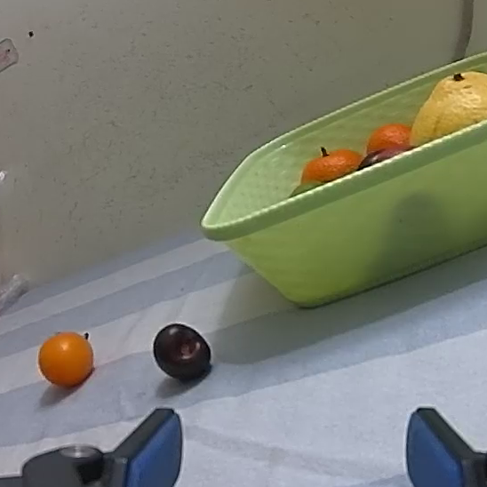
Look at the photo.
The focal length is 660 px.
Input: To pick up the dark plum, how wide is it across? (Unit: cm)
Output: 2.8 centimetres
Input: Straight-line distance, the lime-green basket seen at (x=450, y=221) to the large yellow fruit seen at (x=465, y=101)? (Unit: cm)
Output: 5.2 centimetres
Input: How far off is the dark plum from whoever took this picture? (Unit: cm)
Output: 27.7 centimetres
